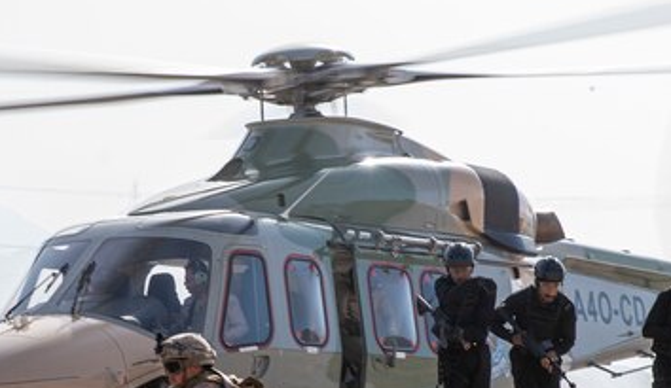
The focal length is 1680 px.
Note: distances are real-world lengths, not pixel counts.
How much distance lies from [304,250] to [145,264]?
1.61 meters

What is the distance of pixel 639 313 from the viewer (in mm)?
19685

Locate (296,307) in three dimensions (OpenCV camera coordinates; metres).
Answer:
(-0.33, 0.97, 14.38)

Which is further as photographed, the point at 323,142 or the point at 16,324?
the point at 323,142

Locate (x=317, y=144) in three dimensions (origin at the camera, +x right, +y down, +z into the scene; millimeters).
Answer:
(-170, -466, 15976)

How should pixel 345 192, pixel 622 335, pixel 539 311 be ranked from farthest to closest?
1. pixel 622 335
2. pixel 345 192
3. pixel 539 311

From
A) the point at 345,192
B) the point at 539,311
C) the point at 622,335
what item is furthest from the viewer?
the point at 622,335

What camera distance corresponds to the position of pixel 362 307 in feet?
49.4

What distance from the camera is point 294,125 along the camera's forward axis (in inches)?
630

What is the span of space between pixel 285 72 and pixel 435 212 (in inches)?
76.9

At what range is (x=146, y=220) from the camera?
1397cm

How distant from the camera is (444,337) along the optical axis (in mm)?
13010

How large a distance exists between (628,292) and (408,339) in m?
5.00

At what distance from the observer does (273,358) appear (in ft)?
45.9

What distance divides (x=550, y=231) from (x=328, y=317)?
4241mm

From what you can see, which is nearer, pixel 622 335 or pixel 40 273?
pixel 40 273

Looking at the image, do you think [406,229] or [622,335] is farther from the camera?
[622,335]

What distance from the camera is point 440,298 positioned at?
13.2 metres

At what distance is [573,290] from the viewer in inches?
727

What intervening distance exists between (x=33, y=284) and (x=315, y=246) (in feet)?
8.23

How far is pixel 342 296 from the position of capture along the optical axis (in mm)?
14991

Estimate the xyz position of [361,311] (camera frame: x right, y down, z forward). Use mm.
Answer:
(230, 1054, 15036)

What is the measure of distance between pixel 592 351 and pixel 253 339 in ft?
19.6
